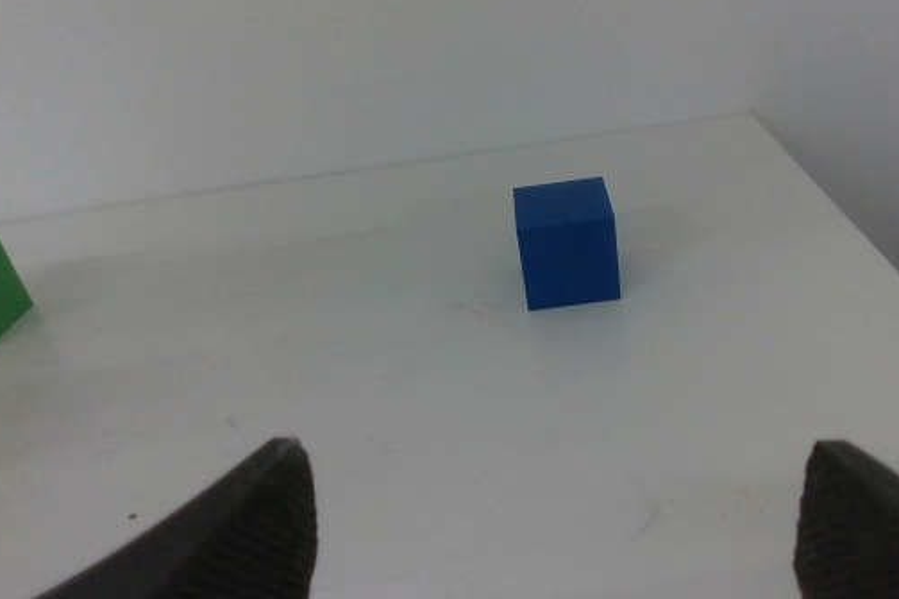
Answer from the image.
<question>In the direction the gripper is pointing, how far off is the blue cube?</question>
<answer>roughly 29.4 cm</answer>
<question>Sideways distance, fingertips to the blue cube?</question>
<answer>1.9 cm right</answer>
